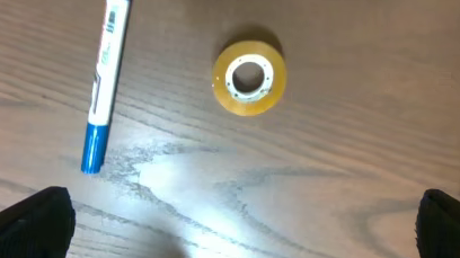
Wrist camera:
Question: Camera's view: is rightward or leftward the way to push the tape roll at (x=248, y=79) so it ends up touching the marker at (x=104, y=79)? Format: JSON
Answer: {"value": "leftward"}

Question: If this photo were printed on clear film and viewed from the back, would the tape roll at (x=248, y=79) be on the left or right of the marker at (x=104, y=79)? Format: JSON
Answer: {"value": "left"}

